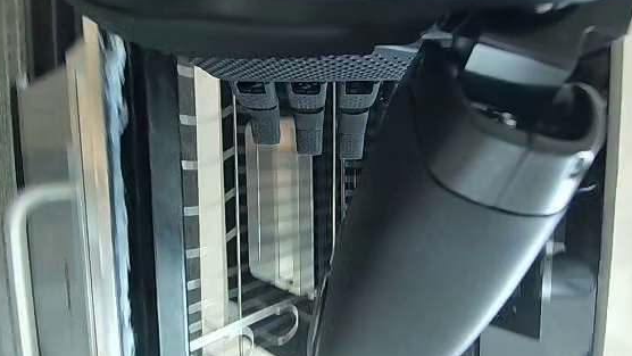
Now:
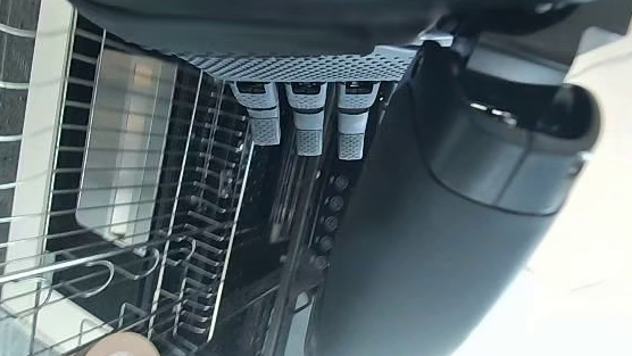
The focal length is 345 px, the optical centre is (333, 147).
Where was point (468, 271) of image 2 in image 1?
on the gripper
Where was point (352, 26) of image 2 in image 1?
on the gripper
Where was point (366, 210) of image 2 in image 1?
on the gripper
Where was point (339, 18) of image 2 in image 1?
on the gripper
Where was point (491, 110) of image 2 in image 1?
on the gripper
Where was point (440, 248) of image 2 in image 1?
on the gripper
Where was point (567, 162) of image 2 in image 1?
on the gripper
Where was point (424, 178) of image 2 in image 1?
on the gripper
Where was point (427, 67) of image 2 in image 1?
on the gripper
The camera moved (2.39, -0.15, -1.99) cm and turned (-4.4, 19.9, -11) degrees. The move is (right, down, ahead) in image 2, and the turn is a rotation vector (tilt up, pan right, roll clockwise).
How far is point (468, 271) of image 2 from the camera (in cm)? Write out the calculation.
In image 1: it moves with the camera, so can't triangulate
Estimated depth ≈ 7.0 cm
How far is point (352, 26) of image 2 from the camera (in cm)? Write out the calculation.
In image 1: it moves with the camera, so can't triangulate
Estimated depth ≈ 6.0 cm
